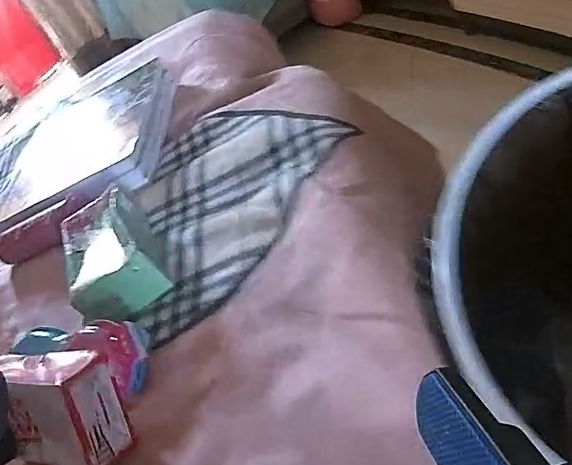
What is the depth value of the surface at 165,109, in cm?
40.9 cm
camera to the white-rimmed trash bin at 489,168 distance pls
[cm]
19.4 cm
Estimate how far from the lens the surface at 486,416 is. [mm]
89 mm
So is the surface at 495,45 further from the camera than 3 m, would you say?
No
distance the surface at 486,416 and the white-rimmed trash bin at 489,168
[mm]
128 mm
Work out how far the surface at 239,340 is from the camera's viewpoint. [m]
0.215 m
